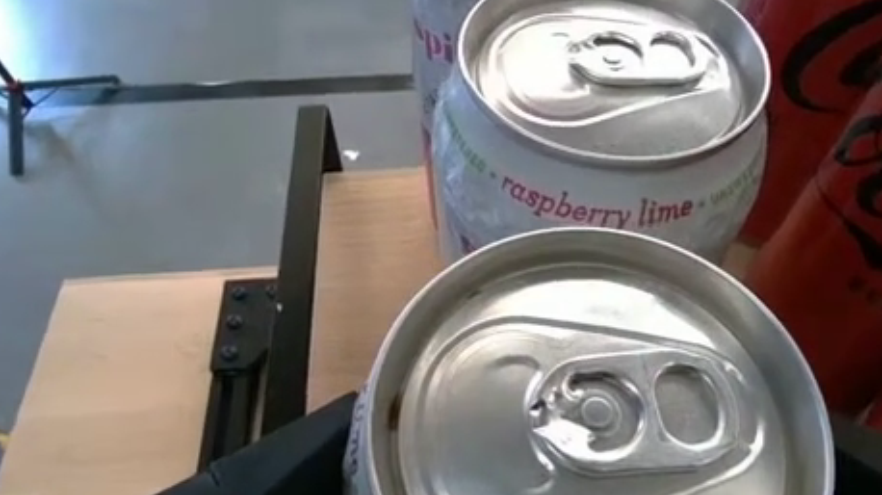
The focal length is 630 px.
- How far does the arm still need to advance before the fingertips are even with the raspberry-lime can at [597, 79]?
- Roughly 2.2 centimetres
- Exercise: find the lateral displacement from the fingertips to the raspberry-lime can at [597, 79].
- 0.5 centimetres right
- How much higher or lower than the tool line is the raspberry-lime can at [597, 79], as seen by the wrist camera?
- 5.7 centimetres up
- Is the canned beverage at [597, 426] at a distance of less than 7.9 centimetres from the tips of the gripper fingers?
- Yes
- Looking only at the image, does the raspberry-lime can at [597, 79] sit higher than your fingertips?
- Yes
